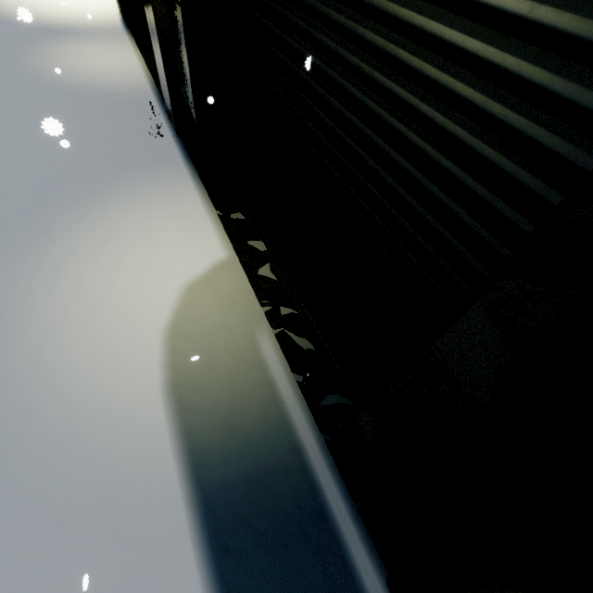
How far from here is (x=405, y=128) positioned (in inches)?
62.7

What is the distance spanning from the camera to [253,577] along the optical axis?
2.16 metres

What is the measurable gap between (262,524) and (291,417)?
2.80 ft

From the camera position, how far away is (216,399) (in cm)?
288

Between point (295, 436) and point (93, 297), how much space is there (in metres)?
2.72

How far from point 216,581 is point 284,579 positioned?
495 millimetres

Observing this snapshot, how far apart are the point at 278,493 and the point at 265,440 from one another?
1.40 ft

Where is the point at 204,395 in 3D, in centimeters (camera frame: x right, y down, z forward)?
(-90, 96, 289)

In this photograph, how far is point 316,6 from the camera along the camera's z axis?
1.96m

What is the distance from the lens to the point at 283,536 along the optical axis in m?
2.33

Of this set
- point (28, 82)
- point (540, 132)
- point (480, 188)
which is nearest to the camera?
point (540, 132)

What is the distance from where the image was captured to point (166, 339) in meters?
3.20

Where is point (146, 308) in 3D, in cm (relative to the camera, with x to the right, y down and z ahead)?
(-171, 13, 339)

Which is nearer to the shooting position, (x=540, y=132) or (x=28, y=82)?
(x=540, y=132)

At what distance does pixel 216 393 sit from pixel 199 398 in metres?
0.16

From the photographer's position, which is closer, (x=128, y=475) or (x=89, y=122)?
(x=128, y=475)

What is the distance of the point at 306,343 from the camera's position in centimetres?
353

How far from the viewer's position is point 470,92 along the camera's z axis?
1.25 m

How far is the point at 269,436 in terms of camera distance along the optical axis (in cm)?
274

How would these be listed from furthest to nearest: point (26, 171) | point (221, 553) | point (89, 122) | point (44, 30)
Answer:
point (44, 30) → point (89, 122) → point (26, 171) → point (221, 553)

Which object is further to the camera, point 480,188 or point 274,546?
point 274,546

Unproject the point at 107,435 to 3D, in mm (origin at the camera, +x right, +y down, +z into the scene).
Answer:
(-1661, 1215, 2600)

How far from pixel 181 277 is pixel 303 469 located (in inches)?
101
